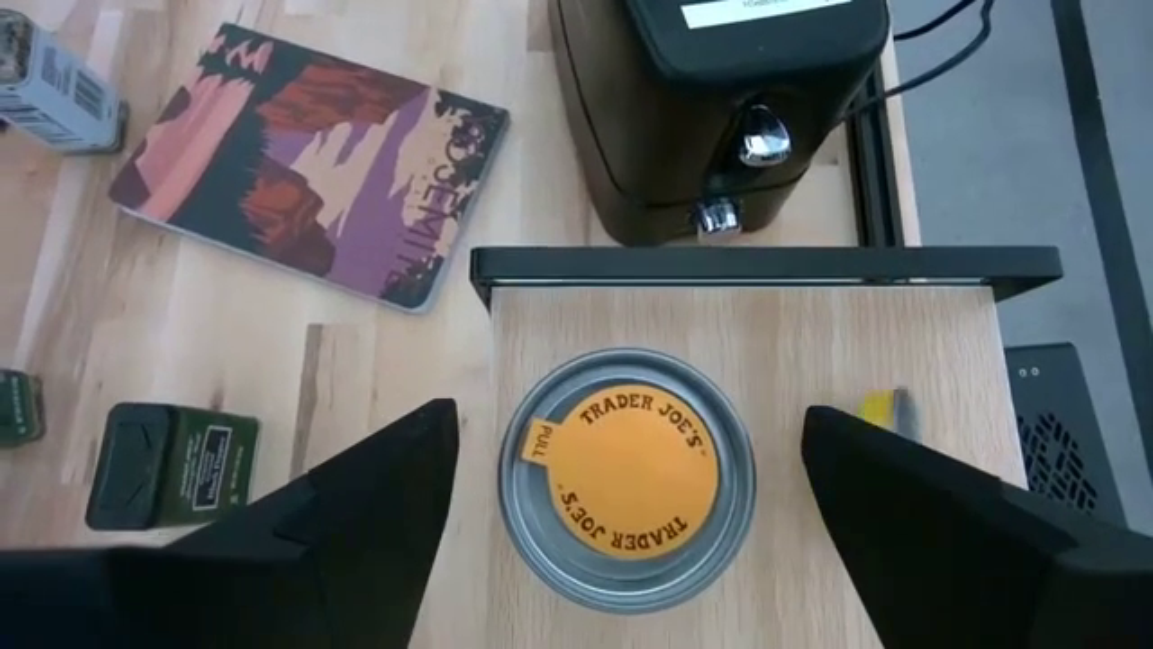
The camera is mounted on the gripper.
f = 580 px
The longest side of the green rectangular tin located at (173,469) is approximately 3 inches.
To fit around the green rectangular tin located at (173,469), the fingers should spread 2 inches.
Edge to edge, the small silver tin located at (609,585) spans 2 inches.
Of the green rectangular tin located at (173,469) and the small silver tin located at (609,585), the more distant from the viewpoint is the green rectangular tin.
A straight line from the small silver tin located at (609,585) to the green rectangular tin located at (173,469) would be 10 inches long.
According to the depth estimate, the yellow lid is 4 inches from the camera.
